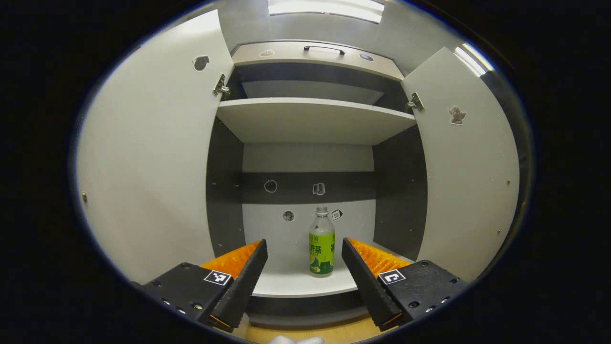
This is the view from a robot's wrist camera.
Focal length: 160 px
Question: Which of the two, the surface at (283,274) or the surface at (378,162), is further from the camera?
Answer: the surface at (378,162)

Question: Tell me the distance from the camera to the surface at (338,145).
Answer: about 54.4 cm

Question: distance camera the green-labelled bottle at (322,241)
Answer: about 30.0 cm

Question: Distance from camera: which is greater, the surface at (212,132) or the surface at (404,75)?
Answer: the surface at (404,75)

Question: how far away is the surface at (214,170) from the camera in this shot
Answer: about 27.4 cm

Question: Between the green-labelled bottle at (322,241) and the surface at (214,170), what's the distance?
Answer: about 28.2 cm

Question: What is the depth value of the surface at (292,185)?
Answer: about 50.6 cm

